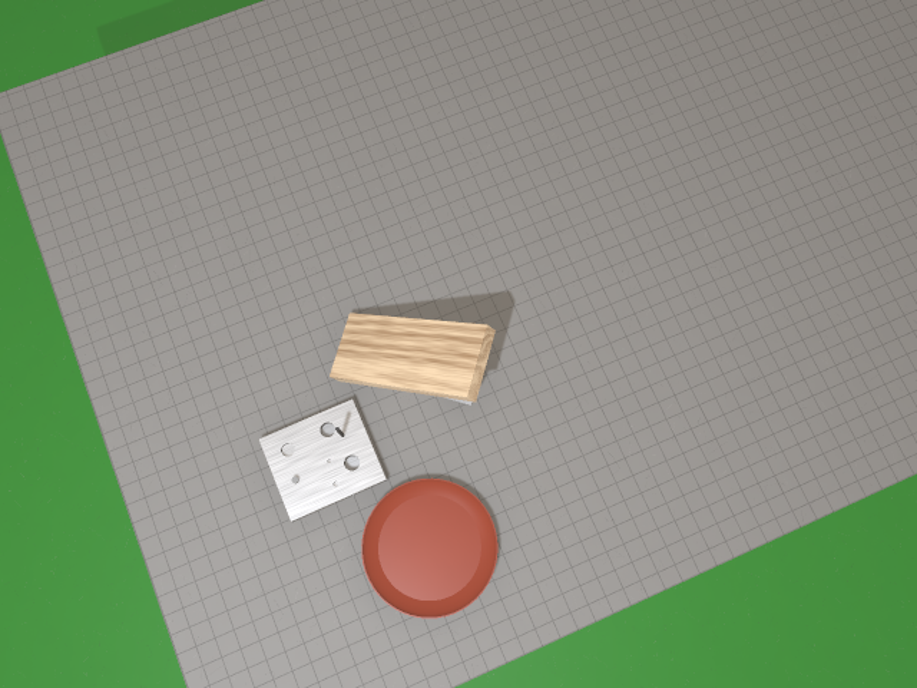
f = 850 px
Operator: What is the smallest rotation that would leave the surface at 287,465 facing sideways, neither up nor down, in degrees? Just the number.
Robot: 89
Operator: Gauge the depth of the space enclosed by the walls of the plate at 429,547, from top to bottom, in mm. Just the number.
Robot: 14
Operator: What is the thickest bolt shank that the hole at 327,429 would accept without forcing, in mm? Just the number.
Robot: 19
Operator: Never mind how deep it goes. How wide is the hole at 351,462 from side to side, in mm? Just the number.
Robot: 20
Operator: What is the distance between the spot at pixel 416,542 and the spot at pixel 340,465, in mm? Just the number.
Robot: 134
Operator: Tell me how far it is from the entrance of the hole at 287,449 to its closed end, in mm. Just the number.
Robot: 6
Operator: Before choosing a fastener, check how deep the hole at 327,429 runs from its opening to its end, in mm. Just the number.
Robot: 13
